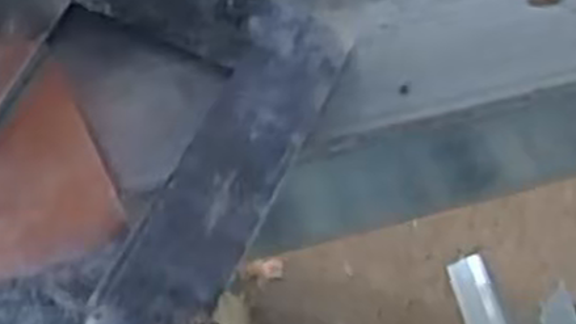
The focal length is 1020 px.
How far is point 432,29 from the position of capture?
0.342 metres

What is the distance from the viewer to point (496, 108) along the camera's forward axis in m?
0.337

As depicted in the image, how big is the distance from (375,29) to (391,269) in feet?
2.841

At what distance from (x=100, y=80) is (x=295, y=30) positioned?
6.7 cm

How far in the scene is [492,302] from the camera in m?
1.023

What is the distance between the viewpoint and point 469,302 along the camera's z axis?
1.043 m

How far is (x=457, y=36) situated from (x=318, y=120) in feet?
0.190

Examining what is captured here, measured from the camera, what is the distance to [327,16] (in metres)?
0.347

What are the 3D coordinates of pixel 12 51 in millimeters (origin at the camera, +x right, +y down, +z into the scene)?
(-87, -35, 325)

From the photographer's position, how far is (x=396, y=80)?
337 millimetres

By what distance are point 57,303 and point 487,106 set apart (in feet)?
0.493

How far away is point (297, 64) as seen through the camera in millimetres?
332

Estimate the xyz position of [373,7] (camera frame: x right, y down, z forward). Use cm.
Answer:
(2.9, -5.3, 34.9)

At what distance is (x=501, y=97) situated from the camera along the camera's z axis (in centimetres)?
33.6

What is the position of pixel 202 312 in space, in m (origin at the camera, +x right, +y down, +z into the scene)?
(-0.024, 0.042, 0.287)

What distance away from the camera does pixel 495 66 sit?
339 millimetres
